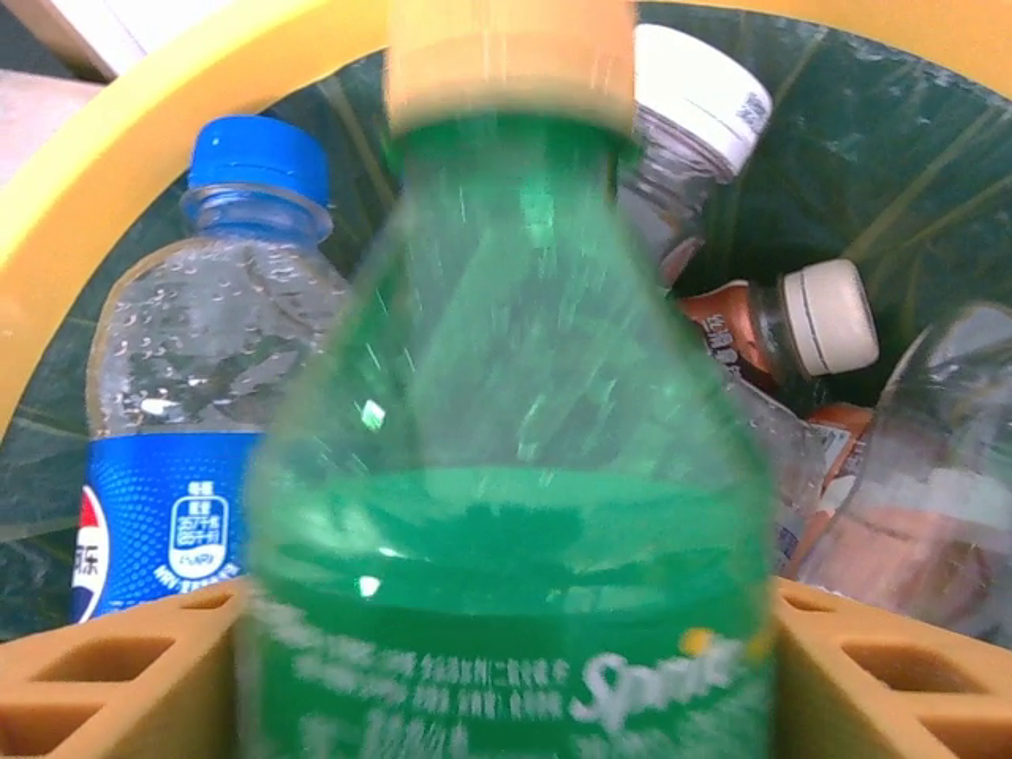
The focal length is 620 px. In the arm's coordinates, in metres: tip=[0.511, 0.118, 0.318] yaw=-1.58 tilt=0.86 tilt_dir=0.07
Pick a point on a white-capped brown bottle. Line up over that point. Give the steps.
White-capped brown bottle: pixel (792, 323)
Going straight down, the gripper lands at: (506, 600)
Error right in the image ≈ 0.075 m
Error up in the image ≈ 0.077 m
Image right, in the arm's axes = (cos(yaw), sin(yaw)) = (cos(-1.58), sin(-1.58)) = (-0.009, -1.000)
Image up, in the arm's axes = (-sin(yaw), cos(yaw)) = (1.000, -0.009)
Move = error right × image right + error up × image up = 0.075 × (-0.009, -1.000) + 0.077 × (1.000, -0.009) = (0.076, -0.076) m
New position = tip + move = (0.511, 0.118) + (0.076, -0.076) = (0.587, 0.042) m
Distance to move = √(0.076² + (-0.076)²) = 0.107 m
Lined up already (within 0.02 m)? 0.107 ≥ 0.02, so no
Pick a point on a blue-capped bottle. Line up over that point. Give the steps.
Blue-capped bottle: pixel (204, 396)
Going straight down, the gripper lands at: (506, 600)
Error right in the image ≈ -0.054 m
Error up in the image ≈ 0.035 m
Image right, in the arm's axes = (cos(yaw), sin(yaw)) = (cos(-1.58), sin(-1.58)) = (-0.009, -1.000)
Image up, in the arm's axes = (-sin(yaw), cos(yaw)) = (1.000, -0.009)
Move = error right × image right + error up × image up = -0.054 × (-0.009, -1.000) + 0.035 × (1.000, -0.009) = (0.035, 0.054) m
New position = tip + move = (0.511, 0.118) + (0.035, 0.054) = (0.546, 0.172) m
Distance to move = √(0.035² + 0.054²) = 0.064 m
Lined up already (within 0.02 m)? 0.064 ≥ 0.02, so no
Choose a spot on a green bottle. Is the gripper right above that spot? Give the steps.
Green bottle: pixel (506, 473)
Going straight down, the gripper lands at: (506, 600)
Error right in the image ≈ 0.004 m
Error up in the image ≈ 0.010 m
Image right, in the arm's axes = (cos(yaw), sin(yaw)) = (cos(-1.58), sin(-1.58)) = (-0.009, -1.000)
Image up, in the arm's axes = (-sin(yaw), cos(yaw)) = (1.000, -0.009)
Move = error right × image right + error up × image up = 0.004 × (-0.009, -1.000) + 0.010 × (1.000, -0.009) = (0.010, -0.004) m
New position = tip + move = (0.511, 0.118) + (0.010, -0.004) = (0.521, 0.114) m
Distance to move = √(0.010² + (-0.004)²) = 0.011 m
Lined up (within 0.02 m)? 0.011 < 0.02, so yes
